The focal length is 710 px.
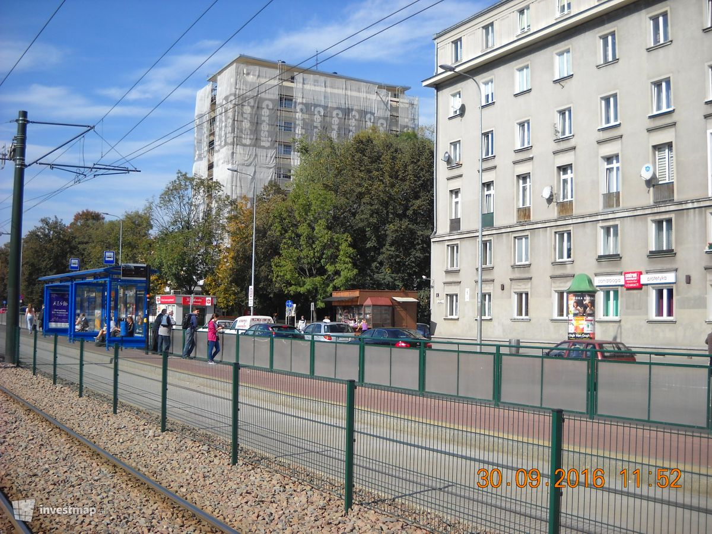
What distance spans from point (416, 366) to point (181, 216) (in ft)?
151

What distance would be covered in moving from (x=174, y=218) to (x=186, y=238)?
2.61m

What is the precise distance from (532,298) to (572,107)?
9851 millimetres

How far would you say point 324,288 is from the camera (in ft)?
188

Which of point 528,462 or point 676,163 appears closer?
point 528,462

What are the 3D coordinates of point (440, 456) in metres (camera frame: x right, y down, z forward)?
(0.74, 1.67, 6.23)

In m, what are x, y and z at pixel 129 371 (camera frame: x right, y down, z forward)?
(-4.37, 2.00, 13.62)

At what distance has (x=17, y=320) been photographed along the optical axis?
23188 millimetres

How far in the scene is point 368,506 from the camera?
7250 mm

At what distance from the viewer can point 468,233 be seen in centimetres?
4097

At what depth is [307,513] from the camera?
23.7ft

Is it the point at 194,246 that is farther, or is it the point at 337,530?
the point at 194,246

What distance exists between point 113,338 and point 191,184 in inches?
1294

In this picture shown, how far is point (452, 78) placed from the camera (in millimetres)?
42500

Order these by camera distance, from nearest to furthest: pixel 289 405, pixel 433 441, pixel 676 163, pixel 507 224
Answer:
pixel 433 441, pixel 289 405, pixel 676 163, pixel 507 224

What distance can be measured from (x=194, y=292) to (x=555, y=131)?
115ft

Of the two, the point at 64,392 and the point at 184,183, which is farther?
the point at 184,183

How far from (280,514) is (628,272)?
2823 cm

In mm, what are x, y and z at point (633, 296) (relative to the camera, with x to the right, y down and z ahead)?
(12512, 1349, 31844)

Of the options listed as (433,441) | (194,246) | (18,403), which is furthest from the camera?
(194,246)

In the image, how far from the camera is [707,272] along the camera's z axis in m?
29.0

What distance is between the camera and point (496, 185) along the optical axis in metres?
39.5

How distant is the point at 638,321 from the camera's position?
3150 centimetres
